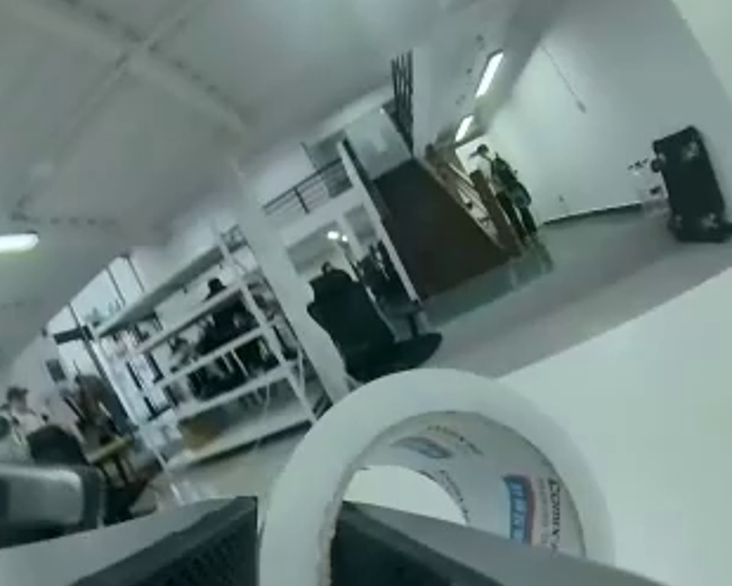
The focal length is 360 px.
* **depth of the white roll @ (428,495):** 0.33 metres
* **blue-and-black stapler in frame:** no
